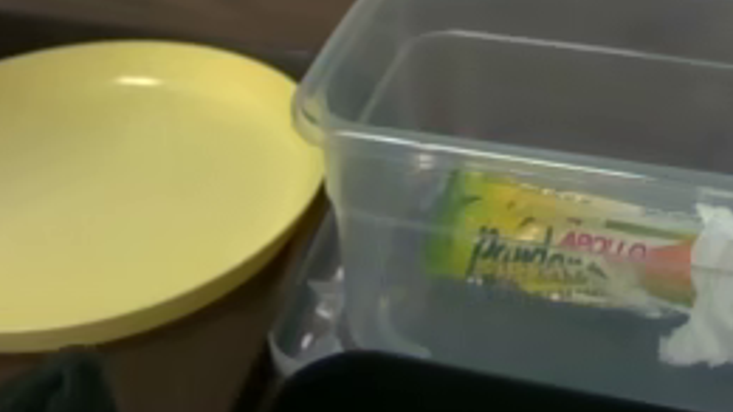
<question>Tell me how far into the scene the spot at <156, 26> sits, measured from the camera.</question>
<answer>Its depth is about 20.6 in.</answer>
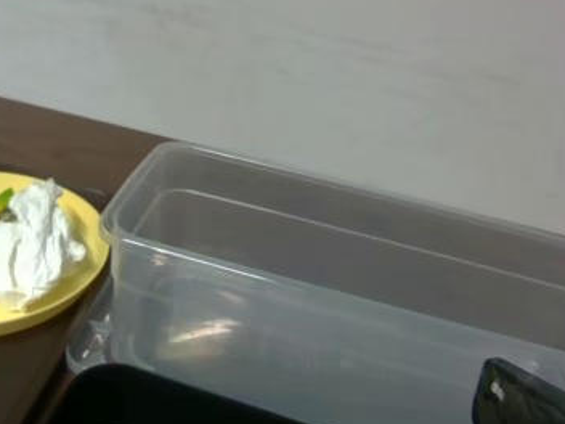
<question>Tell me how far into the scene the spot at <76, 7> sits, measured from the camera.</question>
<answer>Its depth is about 21.9 in.</answer>
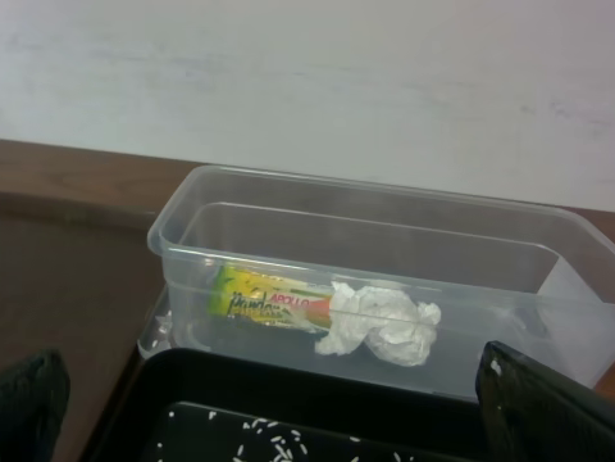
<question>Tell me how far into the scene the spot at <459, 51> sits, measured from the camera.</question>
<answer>Its depth is about 21.3 in.</answer>
